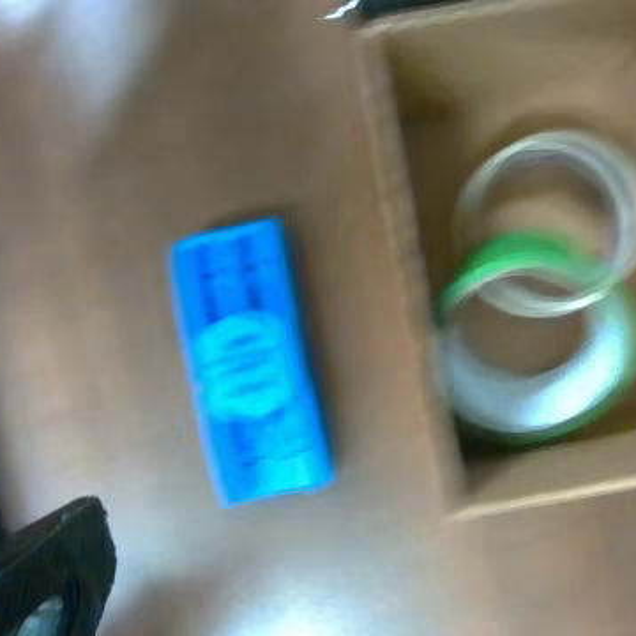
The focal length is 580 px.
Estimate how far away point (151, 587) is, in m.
0.323
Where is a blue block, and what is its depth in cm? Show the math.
Position in the image: (230, 267)
Endpoints: (220, 228), (275, 493)
Apparent span = sqrt((275 - 220)^2 + (493 - 228)^2) = 271 px
Physical span ≈ 14.2 cm
Distance = focal length * physical span / apparent span = 580 * 14.2 / 271 = 30.4 cm
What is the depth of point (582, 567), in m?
0.318
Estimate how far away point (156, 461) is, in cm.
32.3
